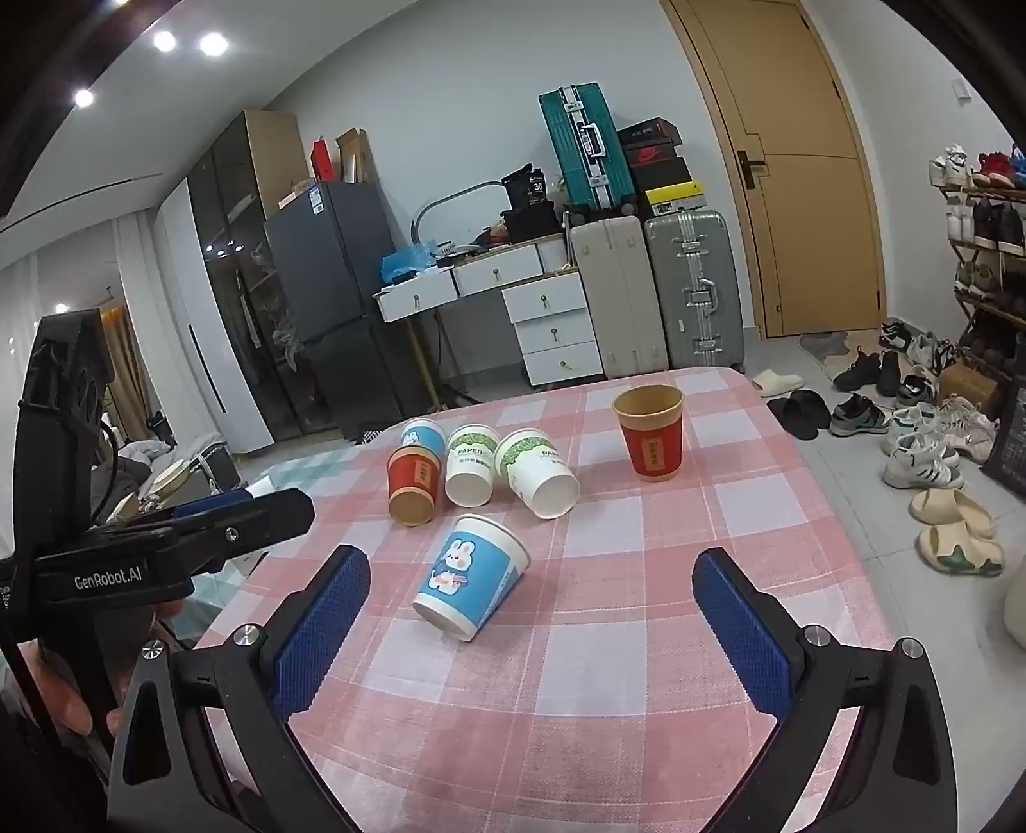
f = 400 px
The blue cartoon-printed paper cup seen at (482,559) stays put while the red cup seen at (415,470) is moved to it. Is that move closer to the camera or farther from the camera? closer
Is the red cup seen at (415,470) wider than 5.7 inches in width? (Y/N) N
